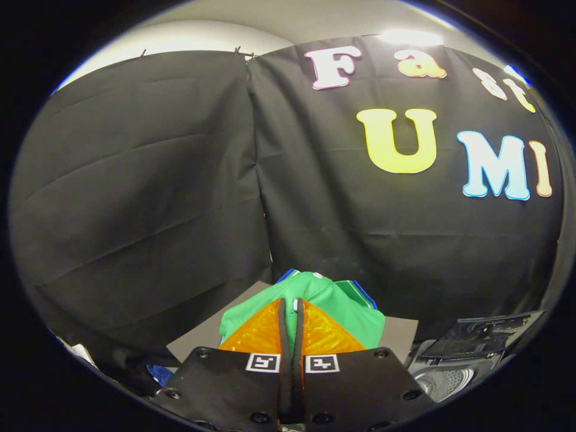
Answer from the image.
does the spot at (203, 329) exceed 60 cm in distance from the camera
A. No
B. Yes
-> A.
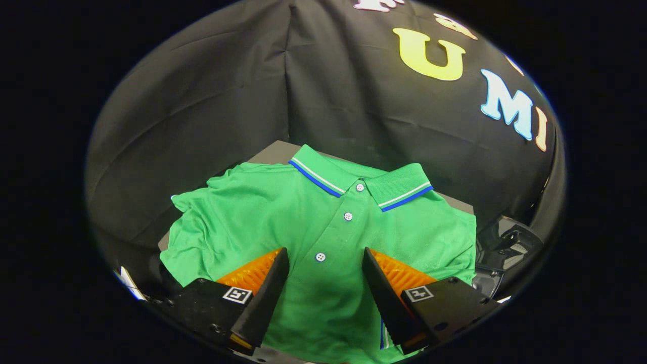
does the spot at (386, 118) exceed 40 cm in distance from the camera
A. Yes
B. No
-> A.
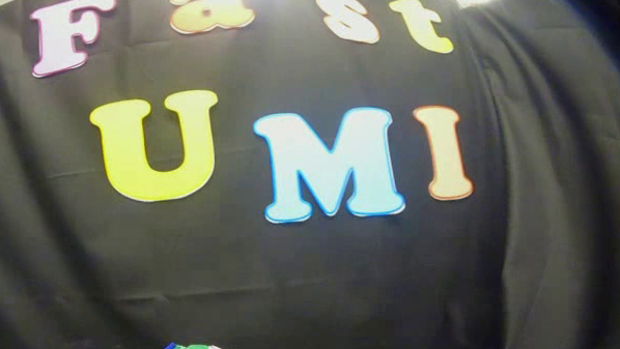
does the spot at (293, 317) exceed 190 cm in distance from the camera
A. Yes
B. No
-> B.
